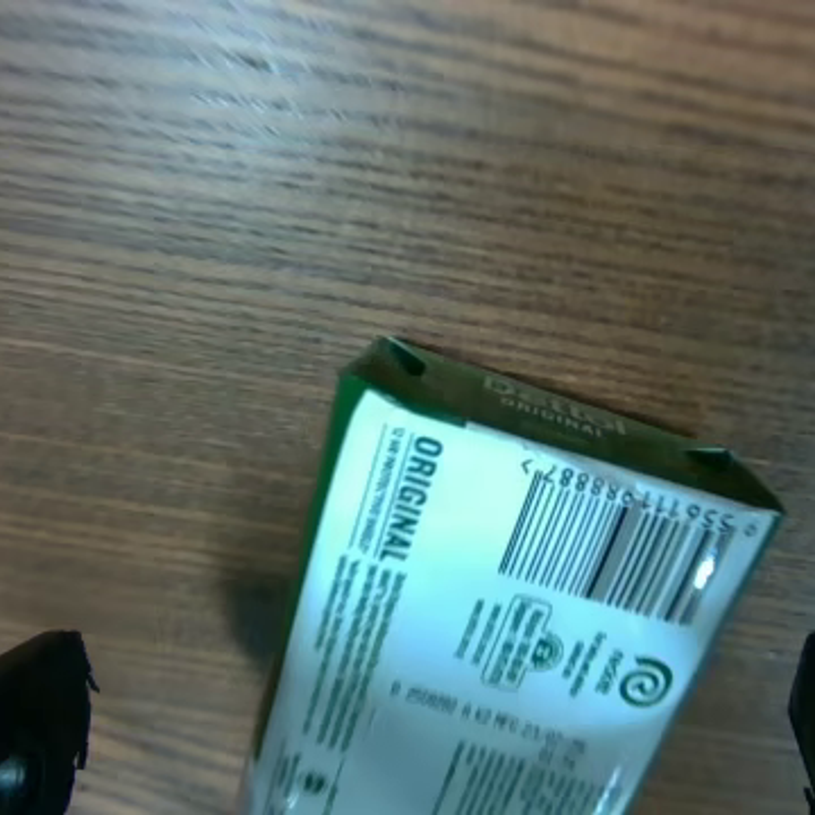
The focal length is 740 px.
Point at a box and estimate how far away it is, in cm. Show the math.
Position in the image: (512, 592)
Opposite edges: (302, 571), (701, 665)
Apparent size = sqrt((701 - 302)^2 + (665 - 571)^2) = 410 px
Actual size: about 5.3 cm
Depth = focal length * actual size / apparent size = 740 * 5.3 / 410 = 9.6 cm
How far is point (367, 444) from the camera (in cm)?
8.8
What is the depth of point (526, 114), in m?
0.10
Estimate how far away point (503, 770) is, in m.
0.10
